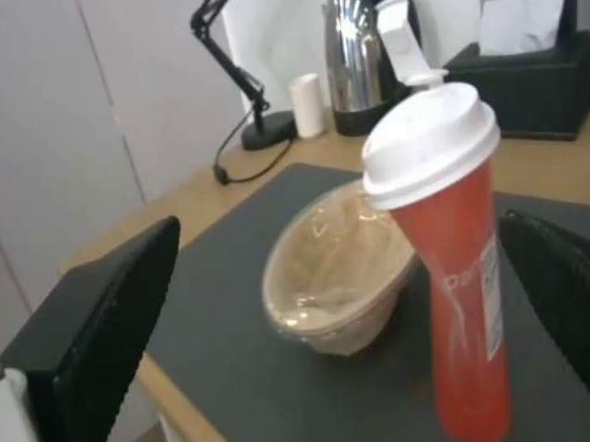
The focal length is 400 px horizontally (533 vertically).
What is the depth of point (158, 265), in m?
0.11
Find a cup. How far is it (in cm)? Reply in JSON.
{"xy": [426, 155], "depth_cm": 20.9}
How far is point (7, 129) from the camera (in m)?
1.12
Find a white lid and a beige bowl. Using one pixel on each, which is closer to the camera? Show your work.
White lid: at (440, 132), depth ≈ 20.7 cm
Beige bowl: at (339, 263), depth ≈ 45.3 cm
Compare the depths: 20.7 < 45.3
Answer: white lid
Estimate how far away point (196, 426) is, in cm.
37.8
